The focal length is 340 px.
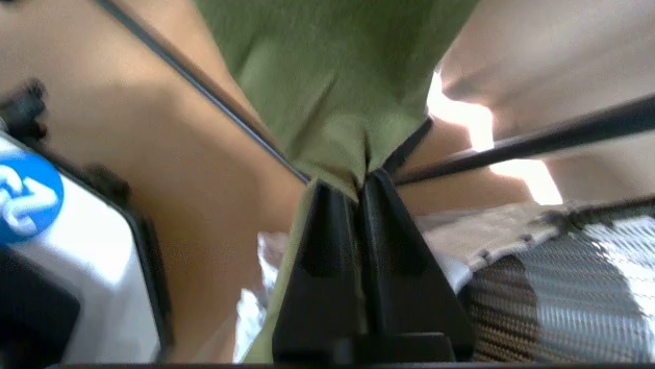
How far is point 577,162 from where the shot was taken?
0.626 meters

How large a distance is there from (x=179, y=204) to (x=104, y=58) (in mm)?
295

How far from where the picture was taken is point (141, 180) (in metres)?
0.609

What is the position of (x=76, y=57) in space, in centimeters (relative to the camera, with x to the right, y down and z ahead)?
(-44.5, -22.4, 59.3)

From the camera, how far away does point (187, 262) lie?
62.2 cm

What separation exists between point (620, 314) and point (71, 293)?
67.2 cm

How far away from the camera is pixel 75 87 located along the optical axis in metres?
0.590

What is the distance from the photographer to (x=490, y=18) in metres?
0.518

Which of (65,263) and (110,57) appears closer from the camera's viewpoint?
(65,263)

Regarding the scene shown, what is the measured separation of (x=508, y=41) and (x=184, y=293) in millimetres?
704

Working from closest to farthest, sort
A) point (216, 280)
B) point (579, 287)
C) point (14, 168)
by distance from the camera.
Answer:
point (14, 168) → point (579, 287) → point (216, 280)

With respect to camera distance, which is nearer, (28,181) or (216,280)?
(28,181)

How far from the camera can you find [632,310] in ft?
1.439

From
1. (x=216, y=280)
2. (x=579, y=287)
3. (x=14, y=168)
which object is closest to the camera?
(x=14, y=168)

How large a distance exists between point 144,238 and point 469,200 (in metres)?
0.601

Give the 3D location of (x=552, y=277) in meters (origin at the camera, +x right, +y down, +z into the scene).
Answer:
(0.349, 0.145, 0.517)

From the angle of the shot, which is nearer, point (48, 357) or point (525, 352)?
point (48, 357)

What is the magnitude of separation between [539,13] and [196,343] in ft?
2.554

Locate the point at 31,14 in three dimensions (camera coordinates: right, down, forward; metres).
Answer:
(-0.514, -0.296, 0.582)

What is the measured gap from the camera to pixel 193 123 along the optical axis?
63.0 centimetres

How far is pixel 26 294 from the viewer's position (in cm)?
32.9

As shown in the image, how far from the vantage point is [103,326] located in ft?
1.132

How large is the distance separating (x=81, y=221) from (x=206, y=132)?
0.324 meters
